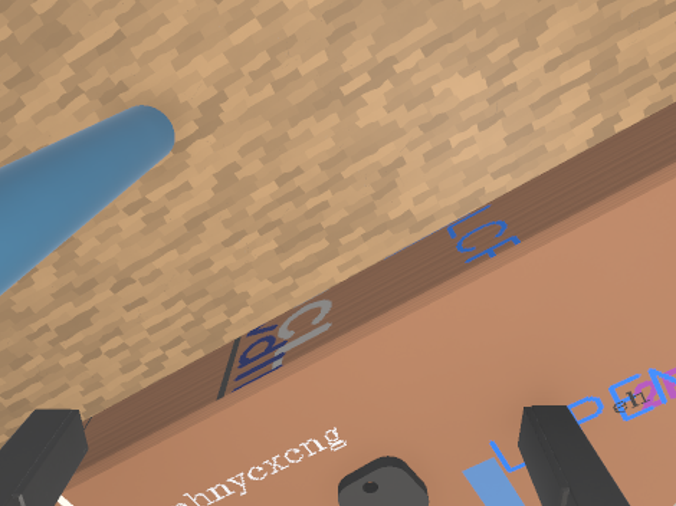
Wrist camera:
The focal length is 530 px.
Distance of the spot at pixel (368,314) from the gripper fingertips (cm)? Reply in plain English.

Straight-line range from the fingertips to the spot at pixel (368,314): 3.2 cm.

